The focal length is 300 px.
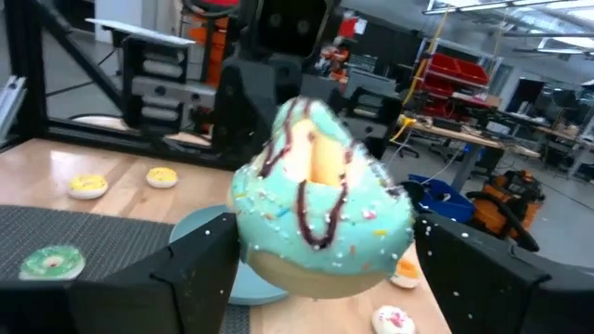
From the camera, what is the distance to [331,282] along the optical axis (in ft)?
0.298

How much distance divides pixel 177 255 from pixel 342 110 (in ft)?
0.531

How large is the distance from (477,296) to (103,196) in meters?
0.486

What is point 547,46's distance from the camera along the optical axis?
4267mm

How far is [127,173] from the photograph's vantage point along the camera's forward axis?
0.506m

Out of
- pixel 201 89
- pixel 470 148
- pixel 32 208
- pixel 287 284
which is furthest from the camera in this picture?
pixel 470 148

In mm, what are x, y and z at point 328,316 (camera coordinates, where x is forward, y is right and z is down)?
(335, 32, 164)

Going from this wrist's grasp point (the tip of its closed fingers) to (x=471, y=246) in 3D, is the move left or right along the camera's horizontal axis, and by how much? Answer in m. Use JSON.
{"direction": "right", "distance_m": 0.032}

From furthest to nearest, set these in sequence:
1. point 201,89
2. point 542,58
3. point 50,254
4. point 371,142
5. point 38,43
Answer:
1. point 542,58
2. point 38,43
3. point 50,254
4. point 371,142
5. point 201,89

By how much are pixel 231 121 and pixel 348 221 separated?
0.114m

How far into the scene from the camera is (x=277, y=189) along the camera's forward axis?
0.302 feet

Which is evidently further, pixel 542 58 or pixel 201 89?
pixel 542 58

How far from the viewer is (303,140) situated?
101 mm

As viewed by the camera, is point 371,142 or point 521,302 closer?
point 521,302

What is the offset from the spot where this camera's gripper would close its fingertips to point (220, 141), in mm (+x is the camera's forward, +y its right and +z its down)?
(78, -60, -36)

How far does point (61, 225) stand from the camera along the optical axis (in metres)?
0.357

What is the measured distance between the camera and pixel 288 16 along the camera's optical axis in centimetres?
18.8

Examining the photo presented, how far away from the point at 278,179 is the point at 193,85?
136 mm

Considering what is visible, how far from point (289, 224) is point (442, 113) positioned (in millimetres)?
4063

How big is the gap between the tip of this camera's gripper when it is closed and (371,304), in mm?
308

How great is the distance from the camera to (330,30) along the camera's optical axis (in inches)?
7.94

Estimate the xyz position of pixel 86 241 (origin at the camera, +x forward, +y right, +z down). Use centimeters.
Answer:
(34.7, -24.7, 8.4)

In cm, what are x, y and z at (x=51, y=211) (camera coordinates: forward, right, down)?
(37.5, -31.2, 5.2)

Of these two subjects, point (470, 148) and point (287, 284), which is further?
point (470, 148)

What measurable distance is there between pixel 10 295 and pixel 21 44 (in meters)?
0.644

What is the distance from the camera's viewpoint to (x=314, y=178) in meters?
0.095

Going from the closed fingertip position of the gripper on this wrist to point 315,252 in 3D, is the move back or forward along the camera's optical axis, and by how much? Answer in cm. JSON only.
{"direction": "back", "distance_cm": 2.2}
